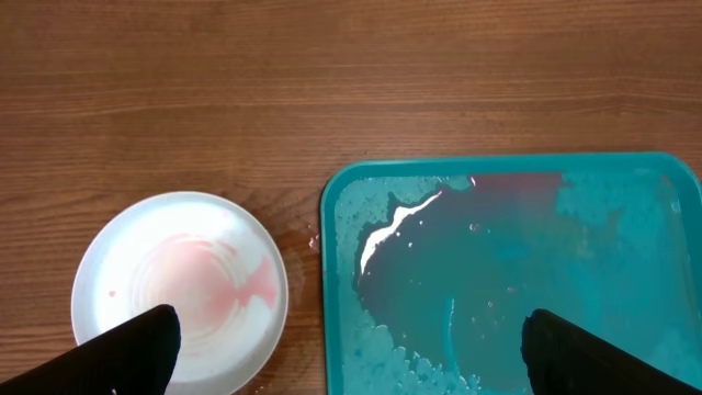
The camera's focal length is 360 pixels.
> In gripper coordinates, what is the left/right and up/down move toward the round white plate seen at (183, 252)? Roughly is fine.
You'd move 16 cm to the left and 12 cm down.
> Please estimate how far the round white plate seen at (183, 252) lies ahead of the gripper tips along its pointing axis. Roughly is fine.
Approx. 21 cm.
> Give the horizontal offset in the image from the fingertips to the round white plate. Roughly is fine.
16 cm to the left, roughly.
